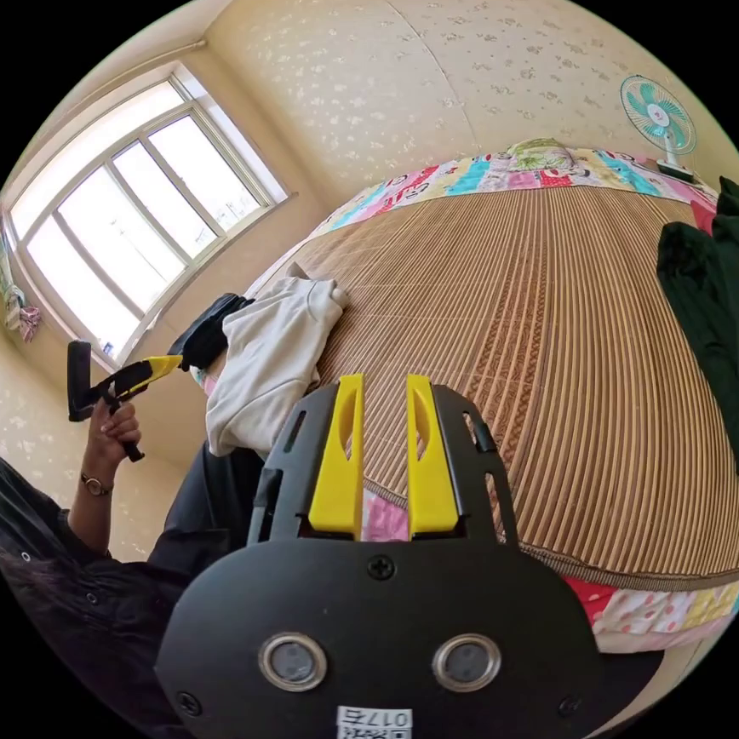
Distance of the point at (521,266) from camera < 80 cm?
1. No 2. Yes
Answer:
2
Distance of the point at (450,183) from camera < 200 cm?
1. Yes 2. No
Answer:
1
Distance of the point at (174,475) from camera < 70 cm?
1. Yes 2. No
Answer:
2
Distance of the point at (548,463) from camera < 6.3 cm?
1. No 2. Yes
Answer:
1
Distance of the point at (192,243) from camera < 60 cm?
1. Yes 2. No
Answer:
2
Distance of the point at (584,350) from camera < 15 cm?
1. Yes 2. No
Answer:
2
